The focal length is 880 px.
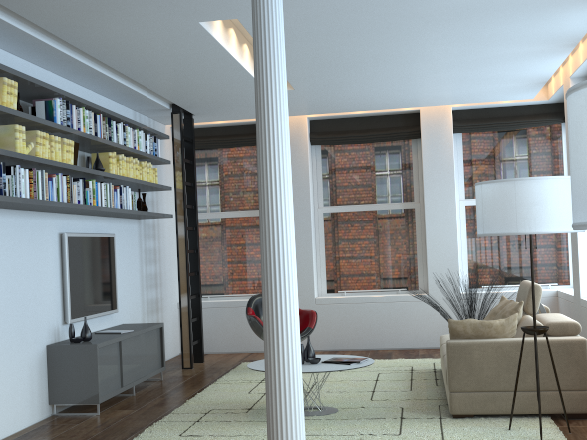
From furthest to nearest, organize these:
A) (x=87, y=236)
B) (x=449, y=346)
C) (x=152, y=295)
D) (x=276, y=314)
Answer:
1. (x=152, y=295)
2. (x=87, y=236)
3. (x=449, y=346)
4. (x=276, y=314)

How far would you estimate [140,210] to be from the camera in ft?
29.7

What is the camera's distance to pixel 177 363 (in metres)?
10.6

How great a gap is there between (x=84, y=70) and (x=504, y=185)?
3.97 m

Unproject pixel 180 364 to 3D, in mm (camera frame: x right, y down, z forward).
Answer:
(-1349, 1730, 10500)

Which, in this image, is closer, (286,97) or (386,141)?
(286,97)

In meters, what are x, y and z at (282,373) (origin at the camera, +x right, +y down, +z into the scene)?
(-0.05, 0.73, 4.19)

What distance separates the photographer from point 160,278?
35.6 ft

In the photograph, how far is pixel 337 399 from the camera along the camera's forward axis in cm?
760

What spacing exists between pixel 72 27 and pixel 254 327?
4.21 meters

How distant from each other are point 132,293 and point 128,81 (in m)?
2.42

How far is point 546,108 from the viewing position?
1122 cm

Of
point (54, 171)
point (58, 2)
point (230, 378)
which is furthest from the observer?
point (230, 378)

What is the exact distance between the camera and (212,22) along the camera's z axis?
6.84 meters

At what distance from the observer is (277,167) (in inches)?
167

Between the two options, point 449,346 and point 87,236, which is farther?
point 87,236

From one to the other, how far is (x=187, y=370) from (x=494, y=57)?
15.5 feet

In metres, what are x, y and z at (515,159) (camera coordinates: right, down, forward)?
(2.81, -0.77, 11.36)

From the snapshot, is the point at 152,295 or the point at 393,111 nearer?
the point at 152,295

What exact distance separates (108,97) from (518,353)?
5.01 meters

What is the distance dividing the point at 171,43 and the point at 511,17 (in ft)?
8.58

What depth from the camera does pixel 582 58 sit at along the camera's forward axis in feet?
28.5

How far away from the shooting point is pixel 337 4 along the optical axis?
612 centimetres
